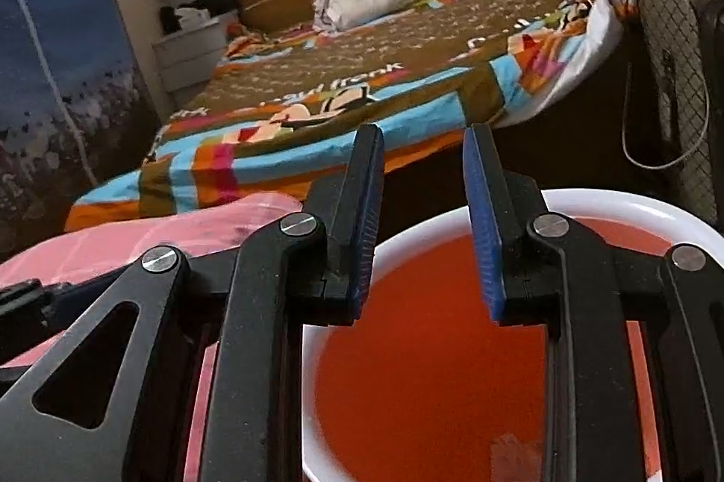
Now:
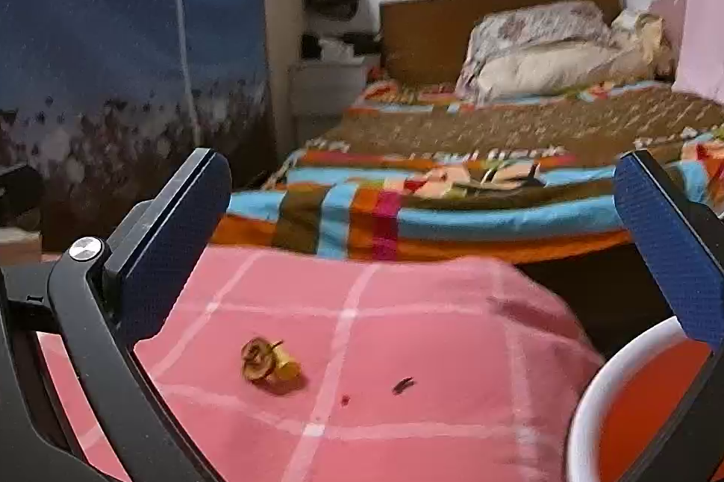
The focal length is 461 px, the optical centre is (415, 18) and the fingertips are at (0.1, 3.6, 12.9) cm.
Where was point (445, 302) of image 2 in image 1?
[199, 237]
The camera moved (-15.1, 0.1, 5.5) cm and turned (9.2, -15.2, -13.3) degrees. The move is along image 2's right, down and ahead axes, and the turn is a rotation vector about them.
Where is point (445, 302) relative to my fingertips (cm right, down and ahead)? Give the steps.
Same point in image 1: (199, 237)
Lens distortion: too large to triangulate
Estimated depth ≈ 26.2 cm
Right of the camera ≈ 2.0 cm
Down from the camera ≈ 18.8 cm
Offset = (right, down, depth) − fingertips = (2.0, 18.8, 26.2) − (0.1, 3.6, 12.9) = (1.9, 15.2, 13.3) cm
Would closing now pinch that exact spot? no
